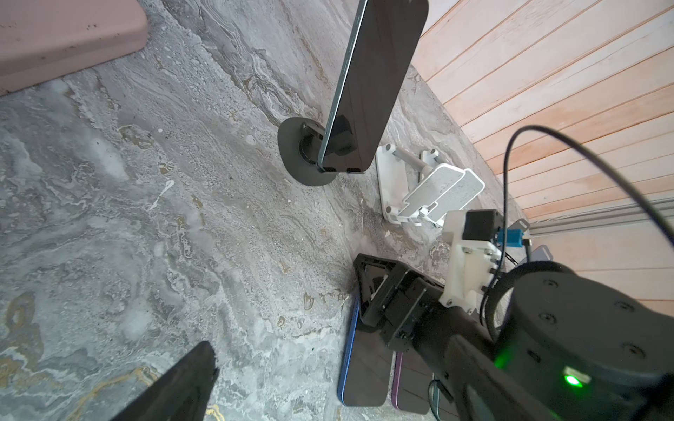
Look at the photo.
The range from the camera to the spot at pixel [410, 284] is 8in.
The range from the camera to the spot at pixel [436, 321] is 8in.
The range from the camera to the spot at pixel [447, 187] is 13in.
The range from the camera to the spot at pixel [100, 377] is 6in.
